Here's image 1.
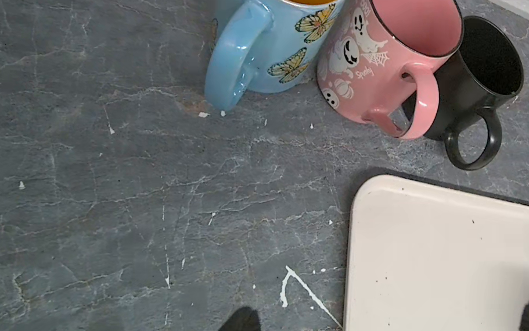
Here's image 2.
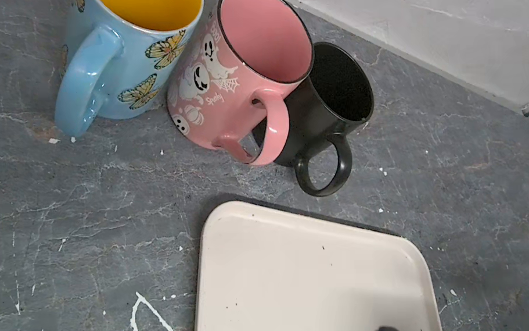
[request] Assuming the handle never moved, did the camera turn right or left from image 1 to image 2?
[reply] Right
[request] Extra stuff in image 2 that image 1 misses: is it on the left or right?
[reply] Right
